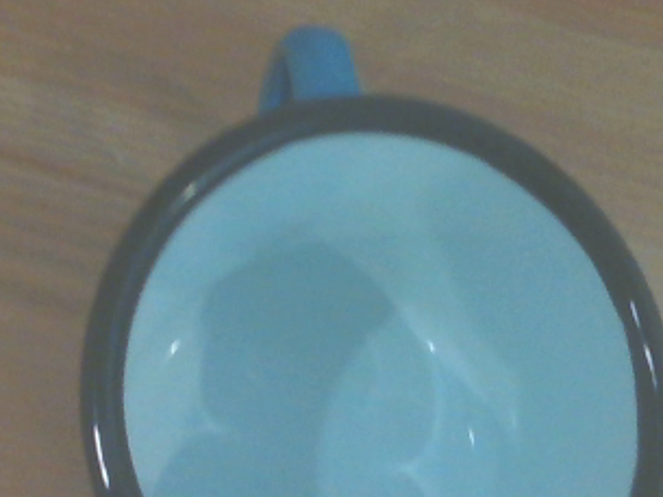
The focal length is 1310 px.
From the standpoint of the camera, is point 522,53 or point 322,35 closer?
point 322,35

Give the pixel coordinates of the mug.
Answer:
(383, 411)

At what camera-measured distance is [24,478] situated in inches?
10.23

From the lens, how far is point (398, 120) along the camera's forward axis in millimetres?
210

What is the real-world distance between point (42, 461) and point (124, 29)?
0.10 meters

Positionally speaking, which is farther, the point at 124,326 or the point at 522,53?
the point at 522,53

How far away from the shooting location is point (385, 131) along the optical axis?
8.26 inches

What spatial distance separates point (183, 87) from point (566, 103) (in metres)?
0.09

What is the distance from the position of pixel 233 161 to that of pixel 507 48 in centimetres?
12.1

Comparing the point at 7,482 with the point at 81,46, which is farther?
the point at 81,46

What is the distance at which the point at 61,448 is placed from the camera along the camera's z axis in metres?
0.26

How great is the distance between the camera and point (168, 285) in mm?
204

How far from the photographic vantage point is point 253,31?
0.968ft

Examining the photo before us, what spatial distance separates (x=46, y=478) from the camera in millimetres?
261

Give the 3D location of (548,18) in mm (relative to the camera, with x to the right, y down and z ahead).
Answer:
(51, -54, 309)

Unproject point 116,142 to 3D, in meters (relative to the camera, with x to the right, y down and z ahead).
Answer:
(-0.046, -0.023, 0.282)

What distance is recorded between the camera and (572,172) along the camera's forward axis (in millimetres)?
299

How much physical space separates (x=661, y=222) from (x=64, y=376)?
0.14 metres
